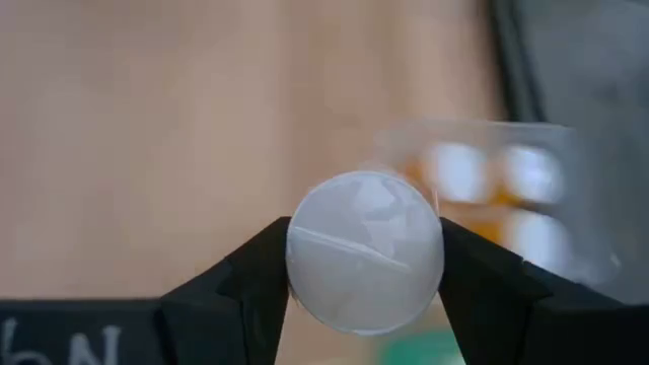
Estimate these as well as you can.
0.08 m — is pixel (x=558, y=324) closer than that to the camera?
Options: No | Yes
Yes
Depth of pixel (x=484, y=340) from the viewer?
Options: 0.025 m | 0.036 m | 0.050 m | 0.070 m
0.070 m
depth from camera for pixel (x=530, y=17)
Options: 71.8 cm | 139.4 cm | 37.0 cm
37.0 cm
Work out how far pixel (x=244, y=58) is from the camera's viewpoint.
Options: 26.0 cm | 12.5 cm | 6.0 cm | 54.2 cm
26.0 cm
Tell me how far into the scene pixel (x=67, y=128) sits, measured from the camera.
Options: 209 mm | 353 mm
209 mm
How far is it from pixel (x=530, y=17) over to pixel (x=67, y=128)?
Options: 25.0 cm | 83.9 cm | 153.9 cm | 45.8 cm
45.8 cm
